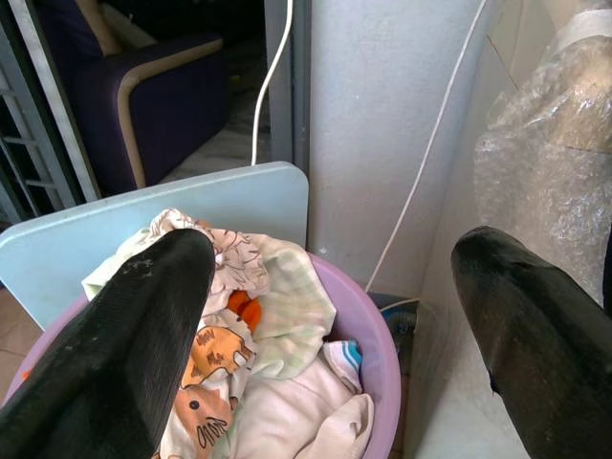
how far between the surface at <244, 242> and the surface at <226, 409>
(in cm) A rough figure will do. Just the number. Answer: 18
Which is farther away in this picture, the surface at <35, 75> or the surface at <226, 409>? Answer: surface at <35, 75>
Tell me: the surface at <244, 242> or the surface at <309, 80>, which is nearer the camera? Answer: surface at <244, 242>
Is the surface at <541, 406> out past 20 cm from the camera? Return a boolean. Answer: false
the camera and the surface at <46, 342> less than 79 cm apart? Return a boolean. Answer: true
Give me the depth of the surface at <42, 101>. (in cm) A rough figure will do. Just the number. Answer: 113
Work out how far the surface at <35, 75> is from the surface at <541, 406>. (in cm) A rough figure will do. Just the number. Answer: 145
